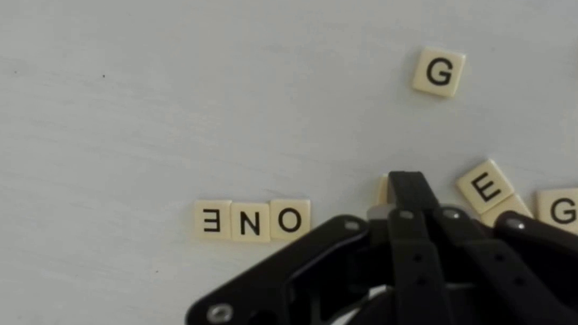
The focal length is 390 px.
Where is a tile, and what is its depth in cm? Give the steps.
Pixel: (483, 185)
Edges: (466, 198), (503, 174)
Span in the image = sqrt((503 - 466)^2 + (198 - 174)^2) = 44 px
Actual span ≈ 1.9 cm
Depth = focal length * actual span / span in the image = 390 * 1.9 / 44 = 16.8 cm
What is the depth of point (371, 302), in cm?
9.2
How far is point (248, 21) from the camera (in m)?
0.179
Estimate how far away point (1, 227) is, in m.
0.207
